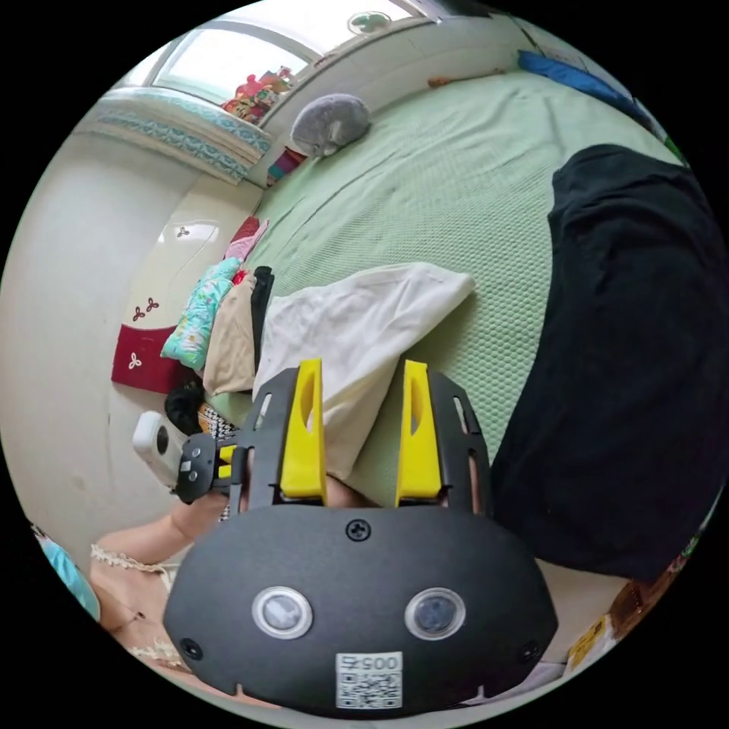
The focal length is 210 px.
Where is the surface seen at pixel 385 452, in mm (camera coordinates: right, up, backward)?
(24, -100, -253)

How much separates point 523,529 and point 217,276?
1.187 metres

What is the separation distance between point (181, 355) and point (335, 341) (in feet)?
2.614

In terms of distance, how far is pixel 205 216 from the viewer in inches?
36.75

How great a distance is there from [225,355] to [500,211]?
2.301 ft

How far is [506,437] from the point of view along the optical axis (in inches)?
6.26

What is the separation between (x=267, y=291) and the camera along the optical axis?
56.7 centimetres

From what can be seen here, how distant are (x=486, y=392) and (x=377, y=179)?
52.1cm

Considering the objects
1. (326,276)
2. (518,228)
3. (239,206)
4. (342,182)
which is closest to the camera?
(518,228)

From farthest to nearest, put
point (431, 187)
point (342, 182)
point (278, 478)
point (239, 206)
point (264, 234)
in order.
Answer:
point (239, 206) > point (264, 234) > point (342, 182) > point (431, 187) > point (278, 478)

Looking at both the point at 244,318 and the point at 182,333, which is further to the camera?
the point at 182,333

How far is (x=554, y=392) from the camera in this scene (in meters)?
0.126

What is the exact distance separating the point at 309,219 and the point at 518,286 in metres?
0.635

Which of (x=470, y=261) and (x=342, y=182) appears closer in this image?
(x=470, y=261)

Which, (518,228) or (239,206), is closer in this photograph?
(518,228)

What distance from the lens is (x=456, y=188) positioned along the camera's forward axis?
24.3 centimetres

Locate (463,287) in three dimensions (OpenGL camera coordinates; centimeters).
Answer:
(10.6, 9.2, -20.8)

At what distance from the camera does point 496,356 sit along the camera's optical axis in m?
0.188

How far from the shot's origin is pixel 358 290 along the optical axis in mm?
328

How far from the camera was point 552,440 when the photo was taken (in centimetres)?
11.7

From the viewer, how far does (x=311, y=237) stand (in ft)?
1.632

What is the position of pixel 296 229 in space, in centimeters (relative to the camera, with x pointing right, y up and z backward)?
(-23.0, 46.5, -58.7)

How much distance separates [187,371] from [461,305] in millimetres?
1203
